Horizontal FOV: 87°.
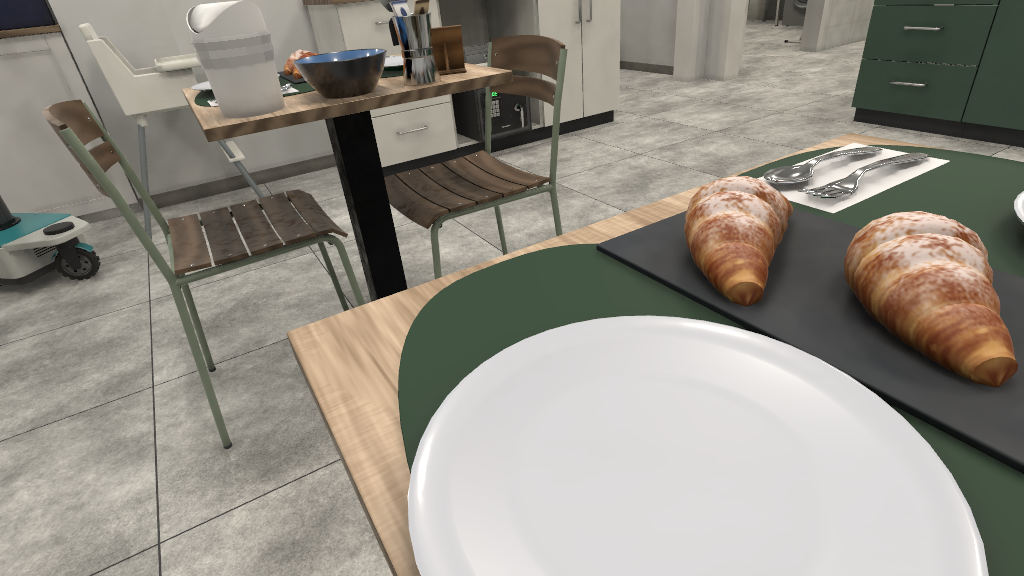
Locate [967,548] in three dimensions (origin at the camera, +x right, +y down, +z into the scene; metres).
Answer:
(0.135, 0.077, 0.161)

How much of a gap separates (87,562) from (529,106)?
9.141 ft

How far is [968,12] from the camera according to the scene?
254.2 cm

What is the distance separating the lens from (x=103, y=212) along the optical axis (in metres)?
2.82

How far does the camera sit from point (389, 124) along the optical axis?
282.8cm

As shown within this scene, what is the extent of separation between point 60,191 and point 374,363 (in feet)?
10.69

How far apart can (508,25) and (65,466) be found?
300.0cm

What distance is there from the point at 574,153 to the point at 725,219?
9.534ft

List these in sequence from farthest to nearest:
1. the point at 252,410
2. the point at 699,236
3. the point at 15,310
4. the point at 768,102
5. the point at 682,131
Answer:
1. the point at 768,102
2. the point at 682,131
3. the point at 15,310
4. the point at 252,410
5. the point at 699,236

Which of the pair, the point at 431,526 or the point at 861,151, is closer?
the point at 431,526

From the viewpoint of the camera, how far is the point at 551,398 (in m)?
0.25

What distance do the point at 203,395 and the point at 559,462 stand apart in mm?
1560

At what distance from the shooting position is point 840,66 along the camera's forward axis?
4591mm

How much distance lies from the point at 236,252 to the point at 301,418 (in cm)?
45.7

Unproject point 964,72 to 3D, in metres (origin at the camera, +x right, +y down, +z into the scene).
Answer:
(2.184, -1.040, 2.628)

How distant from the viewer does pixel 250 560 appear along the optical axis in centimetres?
104.3

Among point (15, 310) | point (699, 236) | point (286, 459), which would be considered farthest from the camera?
point (15, 310)

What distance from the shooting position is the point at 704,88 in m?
4.31

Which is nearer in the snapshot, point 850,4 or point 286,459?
point 286,459

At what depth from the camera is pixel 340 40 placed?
261.5 cm

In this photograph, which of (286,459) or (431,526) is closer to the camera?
(431,526)

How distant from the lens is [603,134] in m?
3.41

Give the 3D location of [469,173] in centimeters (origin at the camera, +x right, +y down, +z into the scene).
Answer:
(-12.0, -32.4, 154.1)
